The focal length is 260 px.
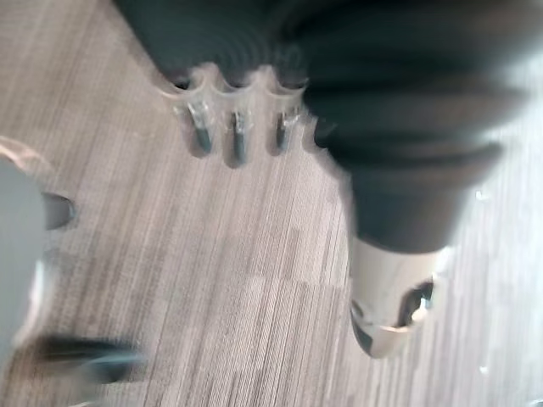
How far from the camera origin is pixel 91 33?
0.512m

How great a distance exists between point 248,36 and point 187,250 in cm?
58.7

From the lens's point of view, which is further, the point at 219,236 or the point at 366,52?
the point at 219,236

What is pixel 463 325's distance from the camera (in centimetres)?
115.3

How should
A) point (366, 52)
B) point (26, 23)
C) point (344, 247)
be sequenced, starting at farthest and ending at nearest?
point (344, 247)
point (26, 23)
point (366, 52)

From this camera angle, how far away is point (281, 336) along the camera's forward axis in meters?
0.722

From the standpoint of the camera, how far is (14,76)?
45.4 cm

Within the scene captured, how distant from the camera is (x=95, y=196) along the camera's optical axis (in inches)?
20.11

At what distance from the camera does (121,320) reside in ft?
1.729

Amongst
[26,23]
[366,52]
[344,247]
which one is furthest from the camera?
[344,247]

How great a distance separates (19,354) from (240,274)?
0.426 m

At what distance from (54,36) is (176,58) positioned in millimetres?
586

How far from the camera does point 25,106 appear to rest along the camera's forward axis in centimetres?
46.1

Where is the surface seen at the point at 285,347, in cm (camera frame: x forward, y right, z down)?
(72.8, 2.1, 39.1)

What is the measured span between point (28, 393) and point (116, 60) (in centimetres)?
64.8

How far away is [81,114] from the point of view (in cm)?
50.2

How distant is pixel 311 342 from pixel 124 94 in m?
0.794

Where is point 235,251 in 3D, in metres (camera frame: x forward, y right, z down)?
(0.655, -0.109, 0.108)

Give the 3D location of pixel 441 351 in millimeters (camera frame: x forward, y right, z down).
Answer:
(1072, 680, 594)

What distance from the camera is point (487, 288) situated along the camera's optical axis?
49.62 inches

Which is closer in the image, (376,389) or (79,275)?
(79,275)

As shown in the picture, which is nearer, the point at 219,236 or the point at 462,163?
the point at 462,163

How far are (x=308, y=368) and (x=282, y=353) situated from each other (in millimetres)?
108
